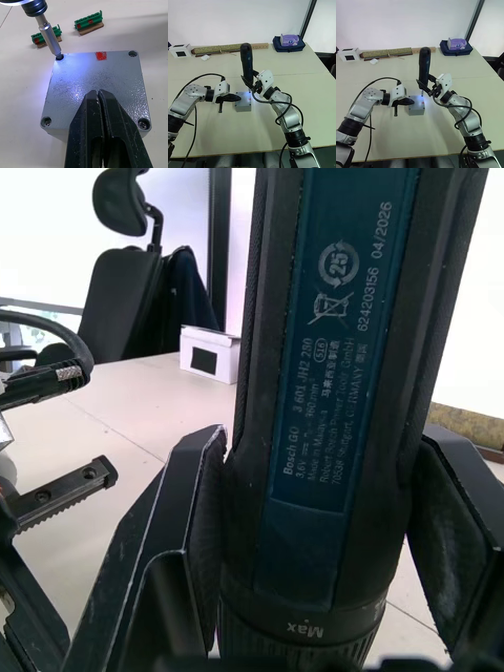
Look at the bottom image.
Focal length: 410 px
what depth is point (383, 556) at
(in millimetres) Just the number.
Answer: 78
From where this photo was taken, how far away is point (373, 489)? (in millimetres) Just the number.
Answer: 70
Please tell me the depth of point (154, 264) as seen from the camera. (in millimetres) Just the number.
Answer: 901
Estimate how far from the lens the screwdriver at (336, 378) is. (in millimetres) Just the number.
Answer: 65
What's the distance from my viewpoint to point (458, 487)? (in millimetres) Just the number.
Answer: 66
